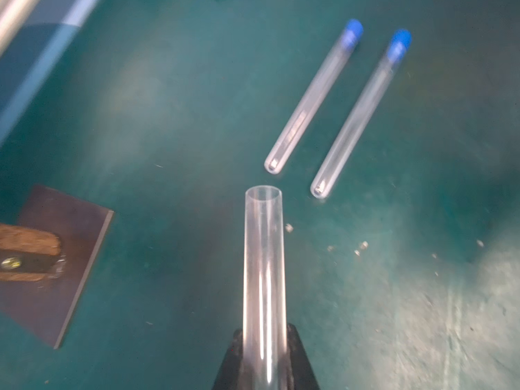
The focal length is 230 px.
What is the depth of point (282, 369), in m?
0.071
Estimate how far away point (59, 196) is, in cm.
27.9
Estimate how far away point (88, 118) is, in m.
0.303
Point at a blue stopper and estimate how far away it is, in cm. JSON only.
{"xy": [353, 32], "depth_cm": 22.3}
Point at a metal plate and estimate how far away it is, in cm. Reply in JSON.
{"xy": [41, 304], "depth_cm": 24.9}
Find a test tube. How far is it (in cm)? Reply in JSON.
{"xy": [334, 62], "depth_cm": 22.9}
